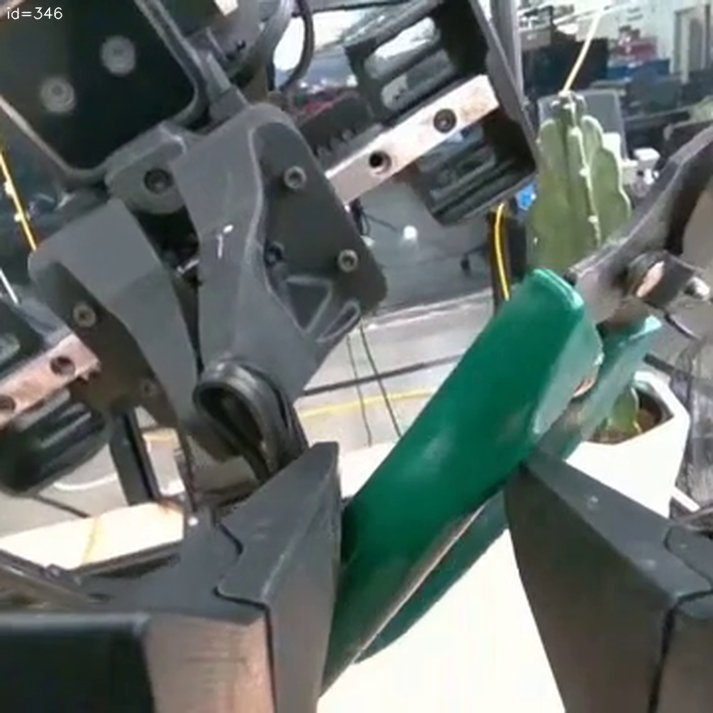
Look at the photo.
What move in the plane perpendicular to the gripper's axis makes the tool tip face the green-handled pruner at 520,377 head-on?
right by 0.4 inches, up by 0.8 inches

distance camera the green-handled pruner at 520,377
roughly 3.7 inches

